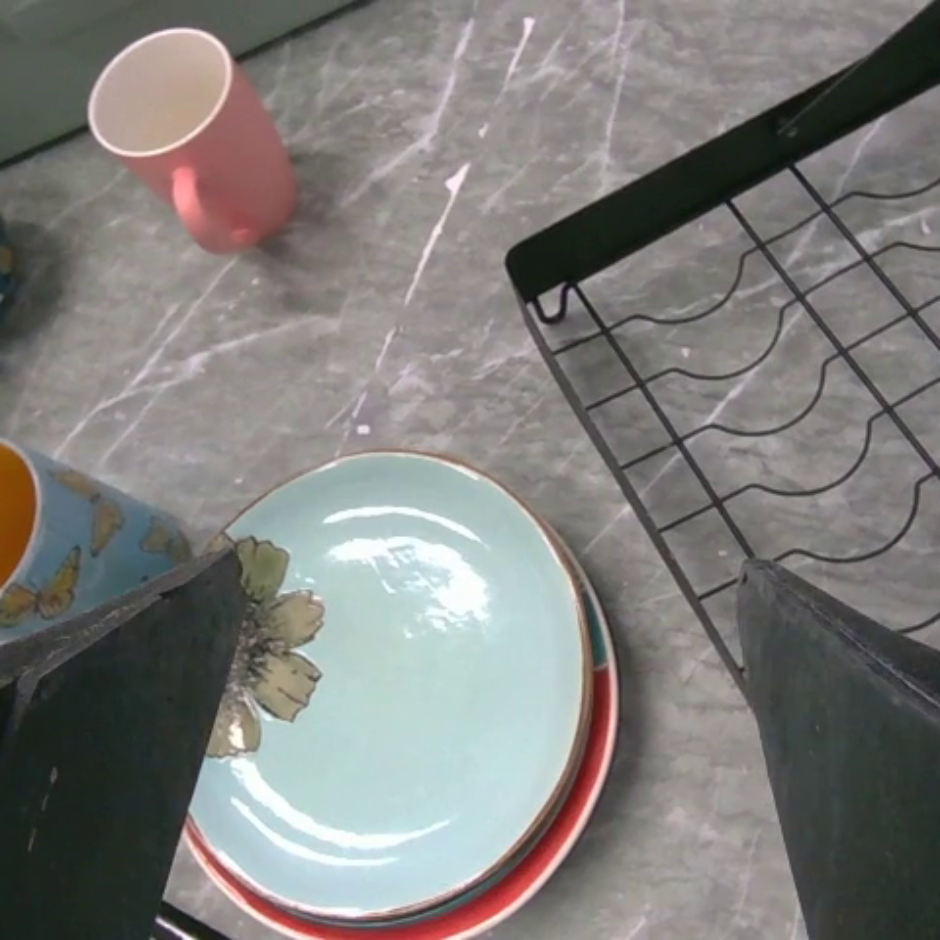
**Question:** Between saying the blue mug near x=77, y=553 is on the photo's right and saying it is on the photo's left, which is accurate, the second or the first?
a. the second
b. the first
**Answer:** a

**Question:** Seen through the front of a slide of this image, which side holds the blue mug, left or right?
a. right
b. left
**Answer:** b

**Question:** Where, left or right, would the dish rack near x=931, y=331 be in a top-bottom flipped copy of the picture?
a. right
b. left
**Answer:** a

